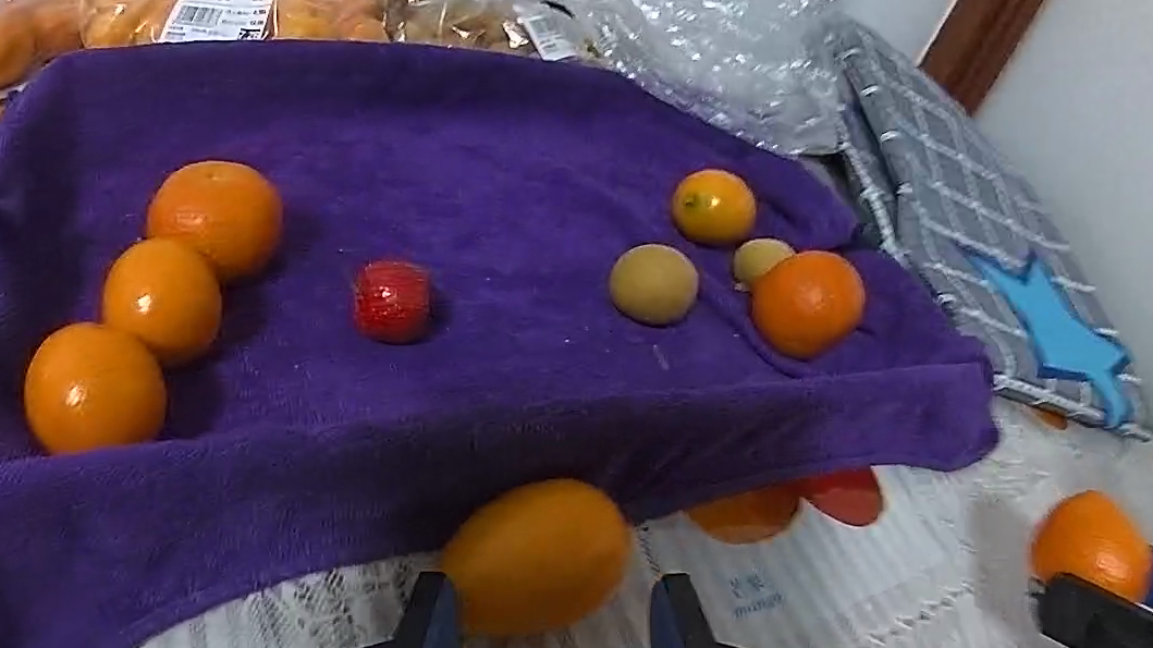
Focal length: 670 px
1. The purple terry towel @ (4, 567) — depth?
0.088 metres
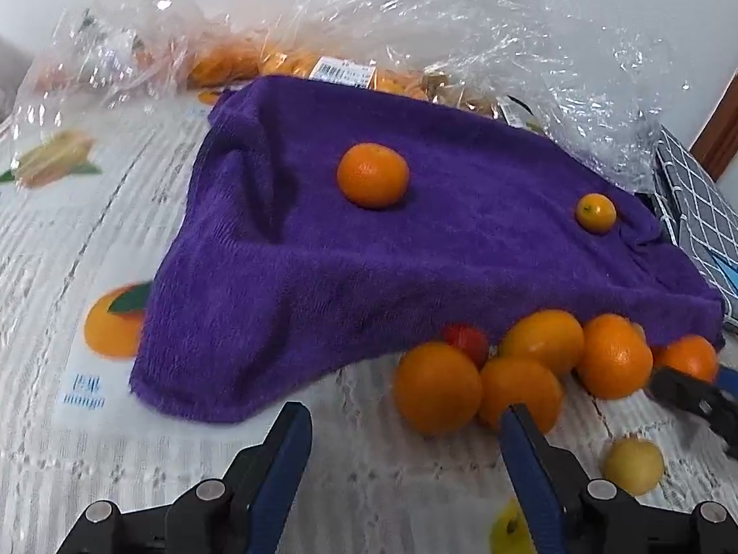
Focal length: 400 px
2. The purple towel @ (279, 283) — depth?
0.127 metres
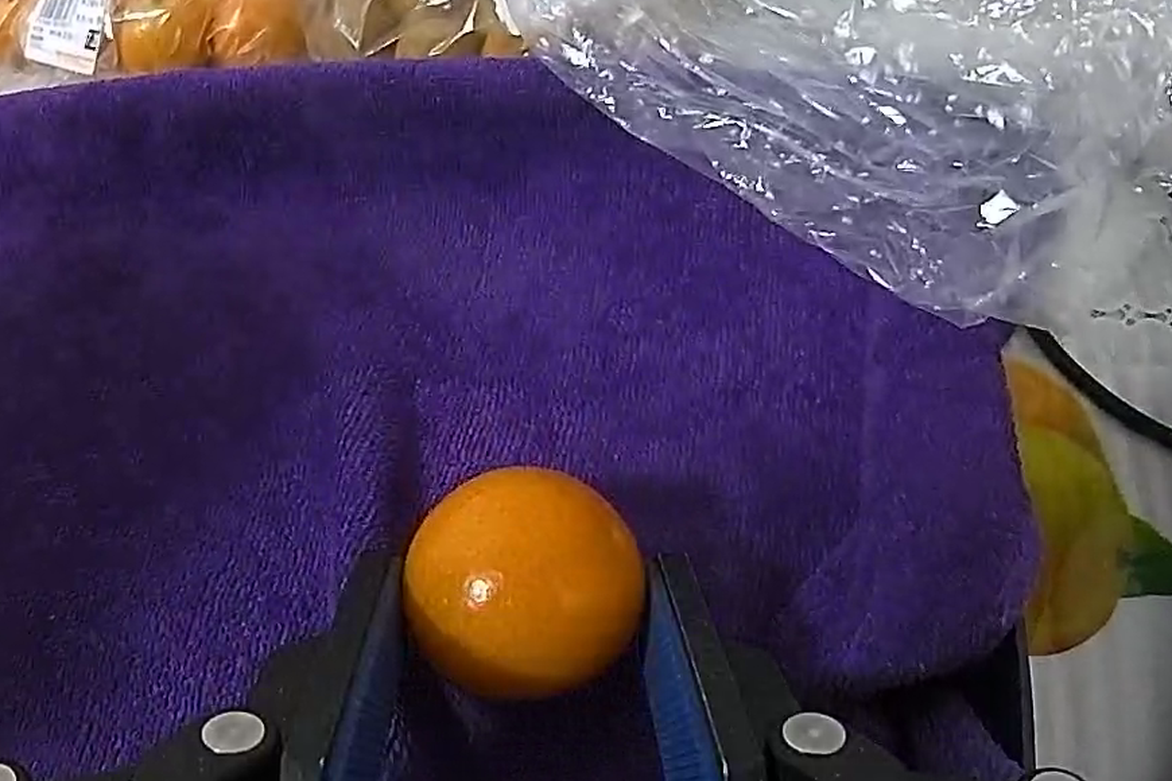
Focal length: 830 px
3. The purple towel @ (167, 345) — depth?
0.174 metres
